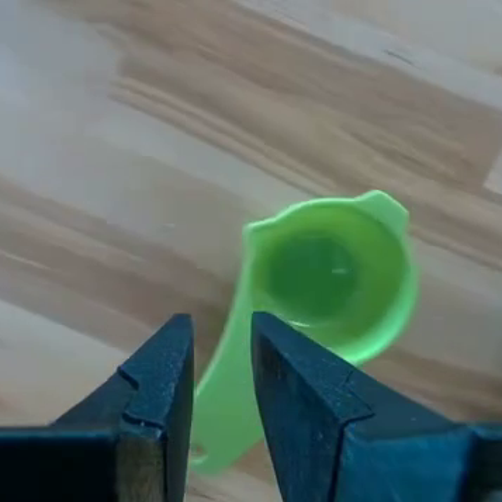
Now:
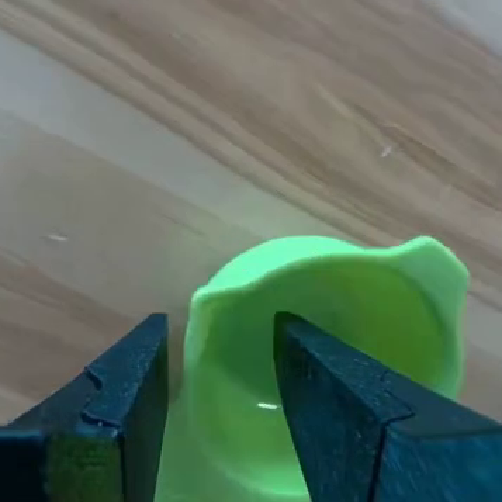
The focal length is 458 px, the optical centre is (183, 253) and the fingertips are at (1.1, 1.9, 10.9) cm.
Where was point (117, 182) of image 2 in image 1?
[200, 188]
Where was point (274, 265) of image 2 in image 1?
[290, 211]
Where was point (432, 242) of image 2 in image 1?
[382, 194]
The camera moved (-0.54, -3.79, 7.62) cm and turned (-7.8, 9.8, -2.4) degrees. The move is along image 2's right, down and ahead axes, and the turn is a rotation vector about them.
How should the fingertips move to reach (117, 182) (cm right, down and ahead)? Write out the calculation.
Match in image 1: (200, 188)
Lens distortion: small
Corrected for the turn = (200, 188) rotated by (7.8, -9.8, 2.4) degrees = (125, 121)
Disparity in y = 121 - 182 = -61 px
Pixels from centre = 121 - 253 = -132 px
Depth = (focal length × move down - pixels from centre × move ahead) / disparity = (458 × (-3.79) - (-132) × 7.62) / (-61) = (-1735.82 - (-1005.84)) / (-61) = -729.98 / (-61) = 12.0 cm
Right of the camera = (x - centre x) × depth / focal length = (117 - 183) × 12.0 / 458 = -1.7 cm
Down from the camera = (y - centre y) × depth / focal length = (182 - 253) × 12.0 / 458 = -1.9 cm
From the fingertips = (right, down, depth) - fingertips = (-1.7, -1.9, 12.0) - (1.1, 1.9, 10.9) = (-2.8, -3.8, 1.1) cm
Is that point where the fingertips would close? no
